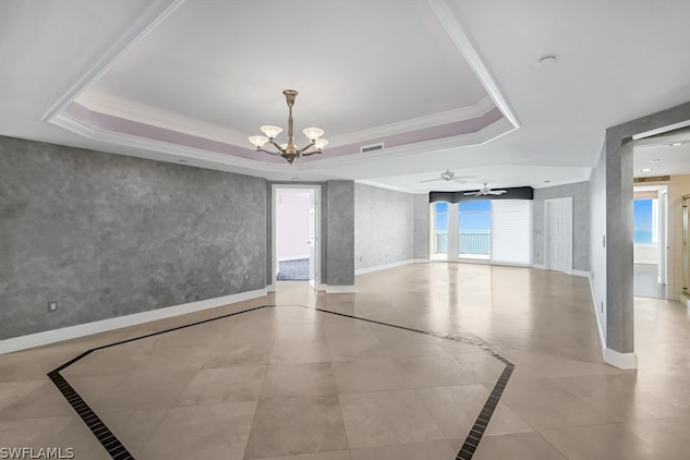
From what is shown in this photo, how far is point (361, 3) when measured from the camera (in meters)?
2.06

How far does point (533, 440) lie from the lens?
2.05 meters

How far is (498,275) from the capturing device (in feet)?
29.1

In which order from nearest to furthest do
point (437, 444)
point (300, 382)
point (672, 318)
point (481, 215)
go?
point (437, 444)
point (300, 382)
point (672, 318)
point (481, 215)

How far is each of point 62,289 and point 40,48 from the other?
10.8 ft

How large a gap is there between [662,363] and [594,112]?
2.72 metres

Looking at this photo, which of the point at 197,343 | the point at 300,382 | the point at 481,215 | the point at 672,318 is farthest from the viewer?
the point at 481,215

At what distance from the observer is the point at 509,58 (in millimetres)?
1898

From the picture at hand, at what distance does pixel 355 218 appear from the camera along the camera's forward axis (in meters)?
8.94

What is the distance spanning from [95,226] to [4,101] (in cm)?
198

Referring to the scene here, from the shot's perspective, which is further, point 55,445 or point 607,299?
point 607,299

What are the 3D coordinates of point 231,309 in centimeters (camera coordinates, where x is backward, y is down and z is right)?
(-543, 141, -201)

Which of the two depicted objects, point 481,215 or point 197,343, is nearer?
point 197,343

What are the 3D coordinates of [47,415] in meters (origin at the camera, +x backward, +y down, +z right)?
(-2.36, 1.43, -2.29)

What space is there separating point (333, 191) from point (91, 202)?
13.5 feet

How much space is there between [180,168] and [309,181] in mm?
2576

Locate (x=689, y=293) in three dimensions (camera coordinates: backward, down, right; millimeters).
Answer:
(-5469, 1144, 6169)

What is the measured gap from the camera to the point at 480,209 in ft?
38.6

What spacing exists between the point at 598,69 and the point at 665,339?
3.86 metres

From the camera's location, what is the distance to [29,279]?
3669 millimetres

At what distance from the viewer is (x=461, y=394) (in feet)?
8.64

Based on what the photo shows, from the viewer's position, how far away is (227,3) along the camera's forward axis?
6.84 ft

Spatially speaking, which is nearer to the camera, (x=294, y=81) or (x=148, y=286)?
(x=294, y=81)
